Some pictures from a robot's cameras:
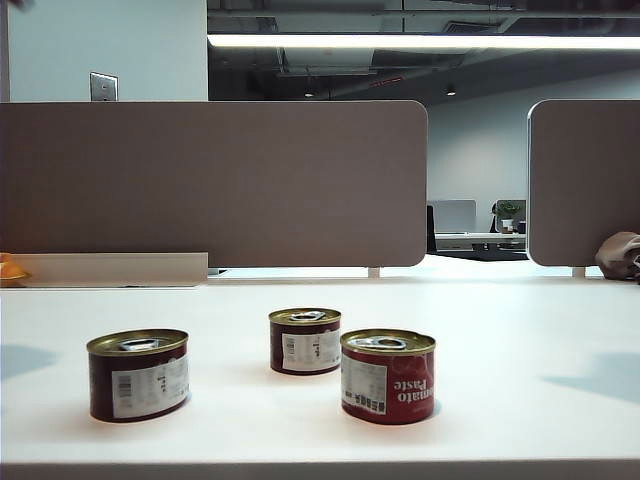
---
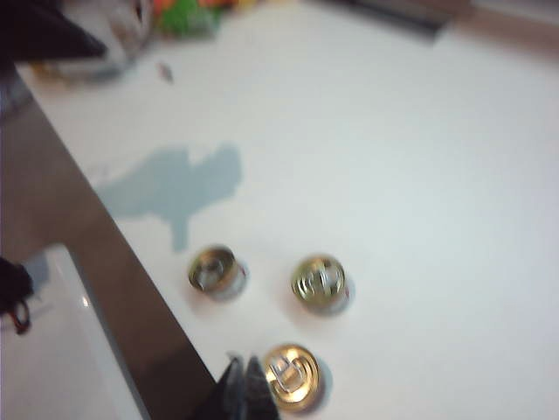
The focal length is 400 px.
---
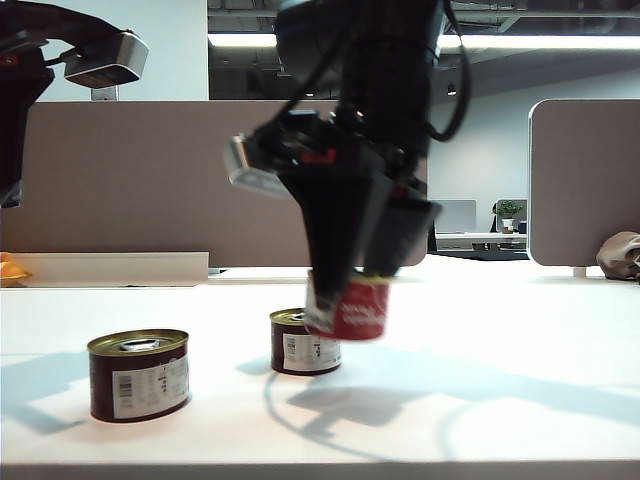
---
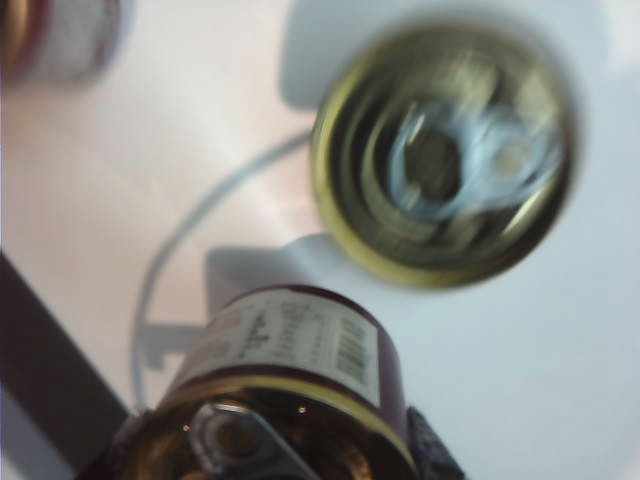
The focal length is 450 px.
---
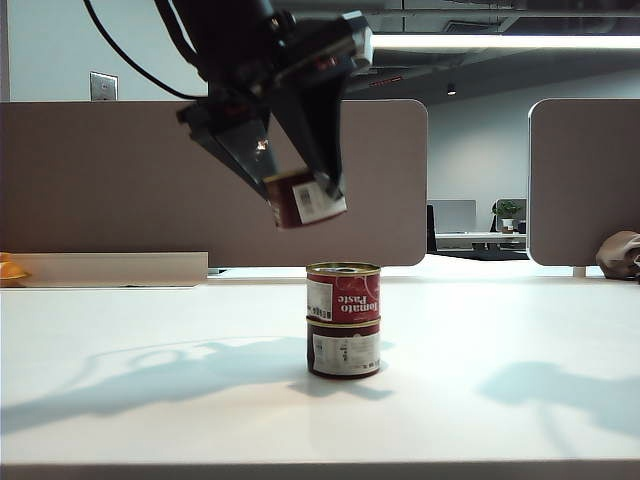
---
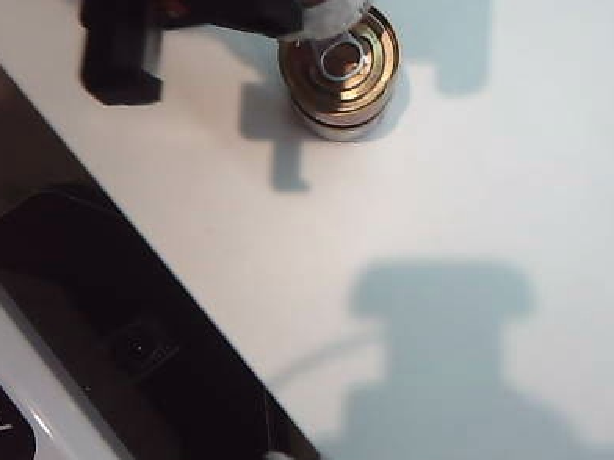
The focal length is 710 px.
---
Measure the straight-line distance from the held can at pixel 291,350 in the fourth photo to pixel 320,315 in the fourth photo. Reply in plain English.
My estimate is 0.014 meters.
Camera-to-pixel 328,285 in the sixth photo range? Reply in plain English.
Somewhere near 0.379 meters.
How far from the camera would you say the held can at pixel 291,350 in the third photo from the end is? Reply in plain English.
0.088 meters or so.
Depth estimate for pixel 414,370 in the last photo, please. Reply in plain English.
Roughly 0.375 meters.
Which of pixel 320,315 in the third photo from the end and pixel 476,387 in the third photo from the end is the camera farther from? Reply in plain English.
Farther: pixel 476,387 in the third photo from the end
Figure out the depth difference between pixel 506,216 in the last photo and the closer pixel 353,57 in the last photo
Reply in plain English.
Pixel 506,216 in the last photo is farther by 0.057 meters.
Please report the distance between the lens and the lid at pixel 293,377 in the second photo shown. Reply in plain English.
Around 0.336 meters.
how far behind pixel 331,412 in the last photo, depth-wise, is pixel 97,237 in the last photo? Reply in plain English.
It's 0.618 meters deeper.
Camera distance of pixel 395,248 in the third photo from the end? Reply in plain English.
It's roughly 0.107 meters from the lens.
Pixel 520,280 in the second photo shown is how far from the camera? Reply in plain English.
Approximately 0.373 meters.
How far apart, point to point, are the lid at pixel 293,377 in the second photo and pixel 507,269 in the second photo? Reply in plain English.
It comes to 0.227 meters.
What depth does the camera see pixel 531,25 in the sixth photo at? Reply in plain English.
Approximately 0.381 meters.
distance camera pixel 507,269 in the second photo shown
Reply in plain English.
Roughly 0.381 meters.
